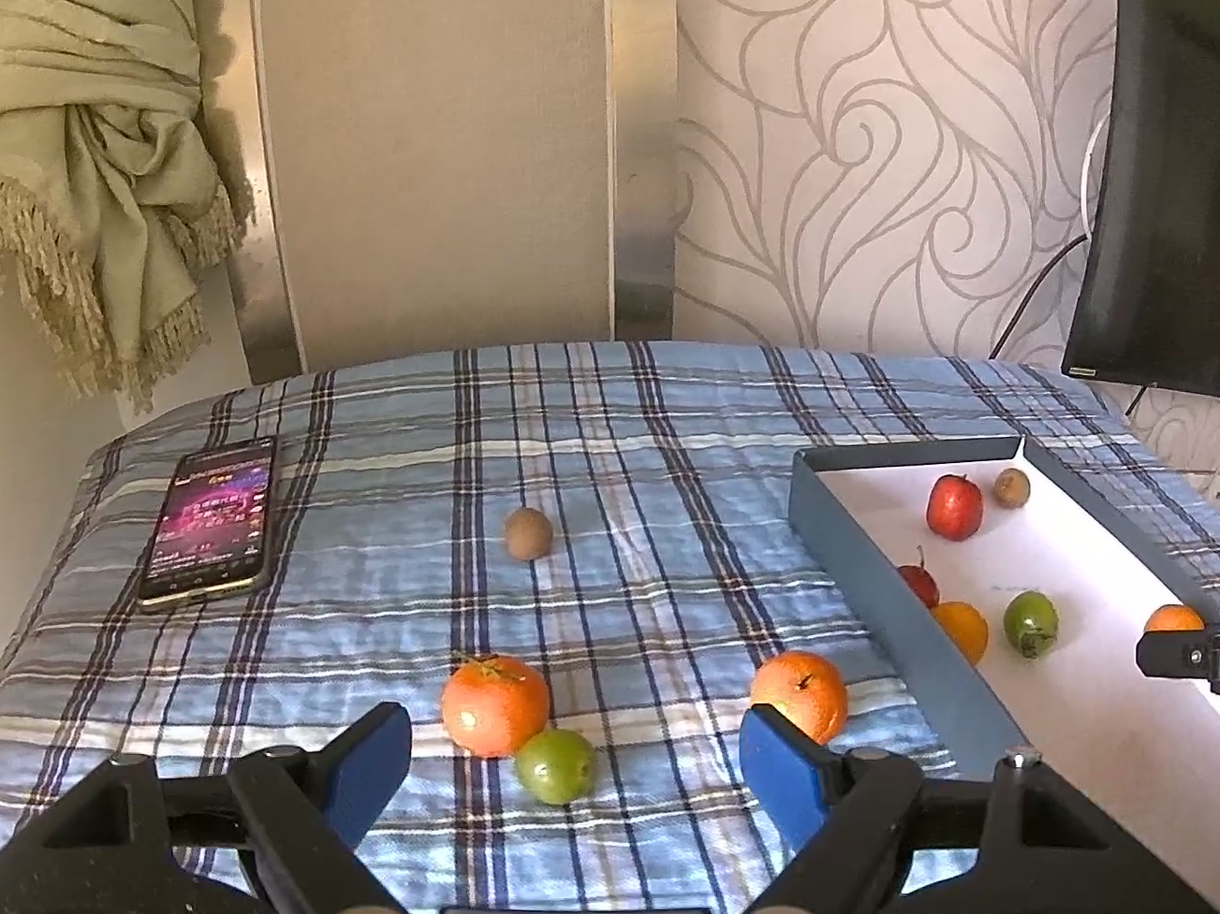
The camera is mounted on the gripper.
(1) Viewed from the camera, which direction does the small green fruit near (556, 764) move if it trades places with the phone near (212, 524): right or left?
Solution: Left
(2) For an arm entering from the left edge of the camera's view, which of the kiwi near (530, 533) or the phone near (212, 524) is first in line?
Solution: The phone
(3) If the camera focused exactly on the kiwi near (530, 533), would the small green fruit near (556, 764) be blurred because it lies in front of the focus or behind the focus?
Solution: In front of the focus
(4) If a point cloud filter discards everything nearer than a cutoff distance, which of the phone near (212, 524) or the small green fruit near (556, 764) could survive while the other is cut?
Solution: The phone
